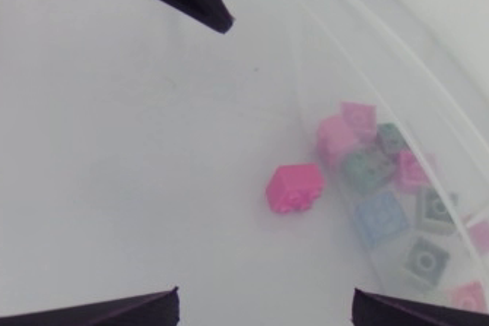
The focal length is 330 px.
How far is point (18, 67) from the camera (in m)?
0.236
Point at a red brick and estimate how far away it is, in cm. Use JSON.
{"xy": [294, 190], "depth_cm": 22.0}
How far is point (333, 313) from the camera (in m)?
0.217
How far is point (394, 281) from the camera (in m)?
0.233
